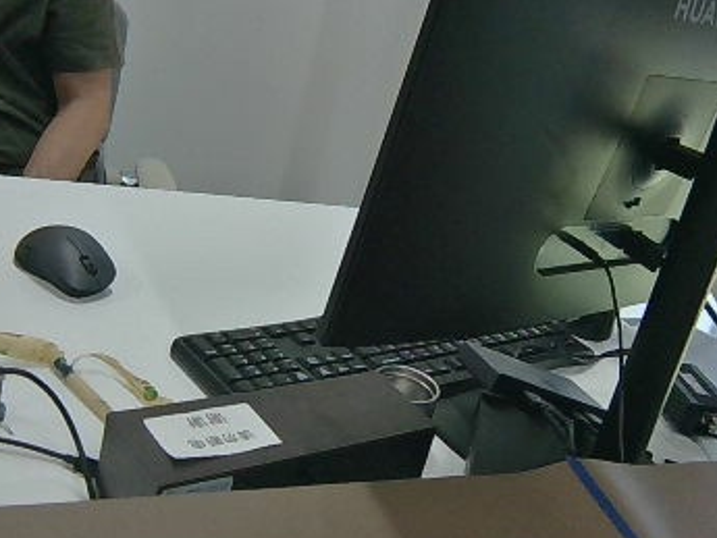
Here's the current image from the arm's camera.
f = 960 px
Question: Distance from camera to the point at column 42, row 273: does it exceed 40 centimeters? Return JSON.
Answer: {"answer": true}

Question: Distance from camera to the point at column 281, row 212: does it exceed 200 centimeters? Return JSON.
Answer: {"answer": false}

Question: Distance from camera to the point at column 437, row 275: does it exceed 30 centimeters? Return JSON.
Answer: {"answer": true}

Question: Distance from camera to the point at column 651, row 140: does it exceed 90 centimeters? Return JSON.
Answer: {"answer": false}

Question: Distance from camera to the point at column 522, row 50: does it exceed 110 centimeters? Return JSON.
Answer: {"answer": false}

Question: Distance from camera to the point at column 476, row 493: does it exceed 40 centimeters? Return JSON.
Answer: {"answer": true}

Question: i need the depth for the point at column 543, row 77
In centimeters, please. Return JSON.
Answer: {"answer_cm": 61.8}

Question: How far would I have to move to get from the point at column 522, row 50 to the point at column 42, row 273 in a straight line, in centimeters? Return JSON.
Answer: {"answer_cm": 52.3}

